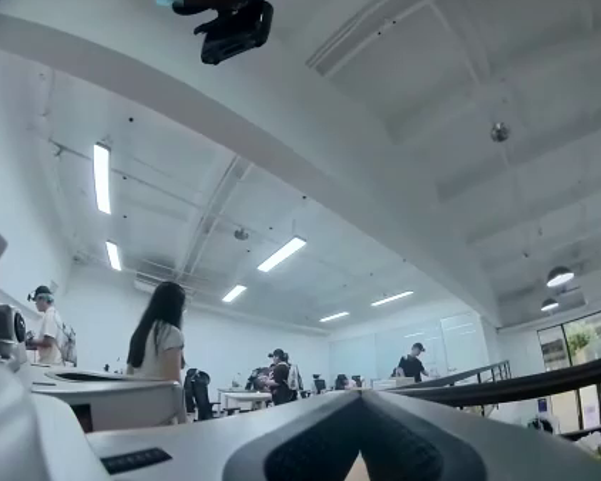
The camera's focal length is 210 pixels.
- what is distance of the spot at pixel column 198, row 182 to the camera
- 307.8 centimeters
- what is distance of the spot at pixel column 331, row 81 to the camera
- 187.2 centimeters
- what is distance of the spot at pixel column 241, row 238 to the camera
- 307.0 centimeters
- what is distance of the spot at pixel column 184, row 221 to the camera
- 386.2 centimeters
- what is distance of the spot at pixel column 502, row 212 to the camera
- 289.1 centimeters
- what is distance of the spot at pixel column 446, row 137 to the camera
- 227.0 centimeters
